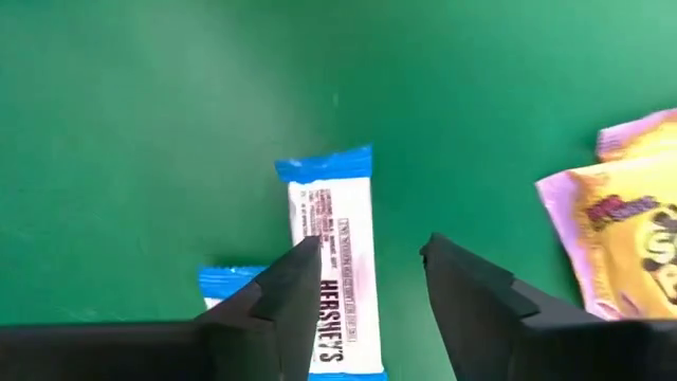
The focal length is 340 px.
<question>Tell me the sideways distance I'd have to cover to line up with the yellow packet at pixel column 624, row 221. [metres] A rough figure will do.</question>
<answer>0.08m right</answer>
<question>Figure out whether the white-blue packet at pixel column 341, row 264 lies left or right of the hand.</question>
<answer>left</answer>
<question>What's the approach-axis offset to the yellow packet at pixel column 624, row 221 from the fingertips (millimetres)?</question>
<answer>6mm</answer>
